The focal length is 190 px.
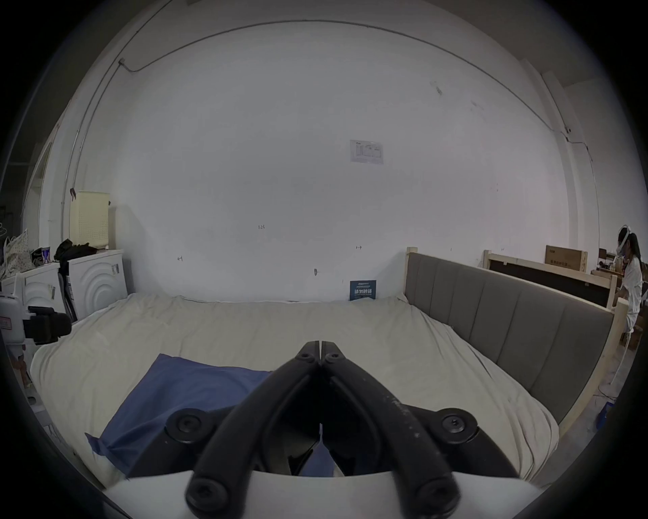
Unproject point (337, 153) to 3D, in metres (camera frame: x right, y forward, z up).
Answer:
(0.084, 1.115, 0.686)

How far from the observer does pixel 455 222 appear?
1.232m

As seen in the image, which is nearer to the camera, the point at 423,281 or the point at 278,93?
the point at 423,281

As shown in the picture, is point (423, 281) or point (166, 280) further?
point (166, 280)

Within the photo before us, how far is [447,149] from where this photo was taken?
114.9 centimetres

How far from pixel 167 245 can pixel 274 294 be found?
90.2 centimetres

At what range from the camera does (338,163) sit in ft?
3.690

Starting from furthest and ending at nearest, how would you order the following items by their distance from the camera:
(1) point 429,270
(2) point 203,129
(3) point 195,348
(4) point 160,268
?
(4) point 160,268 > (2) point 203,129 > (1) point 429,270 > (3) point 195,348

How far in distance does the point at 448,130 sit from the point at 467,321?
1491 mm

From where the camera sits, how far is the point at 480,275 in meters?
0.535

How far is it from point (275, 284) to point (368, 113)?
135.2cm

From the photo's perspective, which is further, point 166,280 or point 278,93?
point 166,280

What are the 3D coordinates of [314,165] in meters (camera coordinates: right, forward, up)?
(-0.061, 1.117, 0.597)

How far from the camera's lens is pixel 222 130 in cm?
102.3

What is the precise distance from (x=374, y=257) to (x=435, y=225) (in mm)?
530

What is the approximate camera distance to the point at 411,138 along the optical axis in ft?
3.691

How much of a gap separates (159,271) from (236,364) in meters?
1.190

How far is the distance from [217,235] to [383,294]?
3.893 feet

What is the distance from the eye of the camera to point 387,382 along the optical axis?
0.459m

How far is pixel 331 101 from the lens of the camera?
1048 millimetres

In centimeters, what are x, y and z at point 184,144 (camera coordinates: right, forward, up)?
(-104.7, 100.4, 86.5)

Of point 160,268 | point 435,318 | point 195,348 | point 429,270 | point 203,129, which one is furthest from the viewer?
point 160,268

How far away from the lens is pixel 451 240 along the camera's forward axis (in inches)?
49.20
